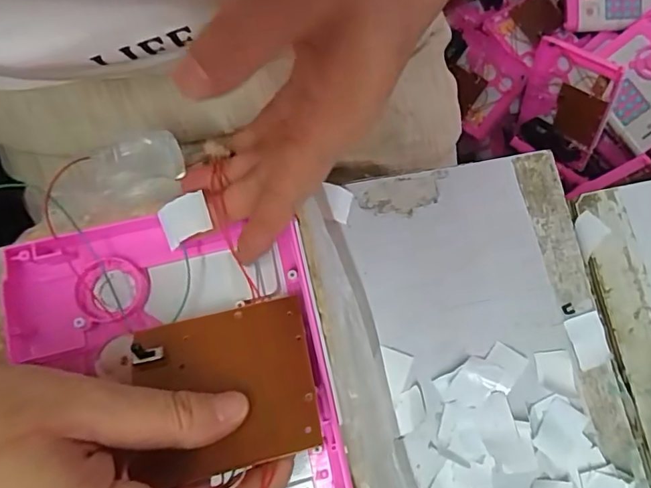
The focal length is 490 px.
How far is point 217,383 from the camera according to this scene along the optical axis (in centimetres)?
22.5

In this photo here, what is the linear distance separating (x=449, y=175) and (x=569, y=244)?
0.272 feet

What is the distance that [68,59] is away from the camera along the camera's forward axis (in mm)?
234

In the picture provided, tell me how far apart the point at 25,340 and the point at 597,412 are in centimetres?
28.8

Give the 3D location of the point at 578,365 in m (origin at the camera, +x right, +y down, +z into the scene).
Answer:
(0.143, 0.069, 0.252)

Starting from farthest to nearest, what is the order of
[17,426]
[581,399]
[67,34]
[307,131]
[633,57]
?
[633,57] → [581,399] → [67,34] → [307,131] → [17,426]

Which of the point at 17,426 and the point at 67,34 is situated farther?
the point at 67,34

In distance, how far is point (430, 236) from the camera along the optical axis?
0.283 m

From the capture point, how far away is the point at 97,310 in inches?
10.29

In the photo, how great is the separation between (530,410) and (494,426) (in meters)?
0.023

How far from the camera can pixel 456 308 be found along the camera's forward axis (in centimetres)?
27.0

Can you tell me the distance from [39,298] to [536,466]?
0.263 m

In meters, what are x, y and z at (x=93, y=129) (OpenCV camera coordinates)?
(-0.144, -0.074, 0.354)

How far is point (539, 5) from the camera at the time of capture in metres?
0.770

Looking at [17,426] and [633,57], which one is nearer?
[17,426]

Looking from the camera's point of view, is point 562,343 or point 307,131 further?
point 562,343

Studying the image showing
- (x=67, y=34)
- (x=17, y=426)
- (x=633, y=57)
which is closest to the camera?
(x=17, y=426)

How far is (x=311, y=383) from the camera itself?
21.8 centimetres

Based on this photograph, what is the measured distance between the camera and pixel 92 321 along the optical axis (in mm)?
259

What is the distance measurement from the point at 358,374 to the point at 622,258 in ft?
0.538

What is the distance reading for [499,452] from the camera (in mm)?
244

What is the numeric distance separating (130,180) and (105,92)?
0.095 m

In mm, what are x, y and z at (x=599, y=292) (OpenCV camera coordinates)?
(158, 28, 256)
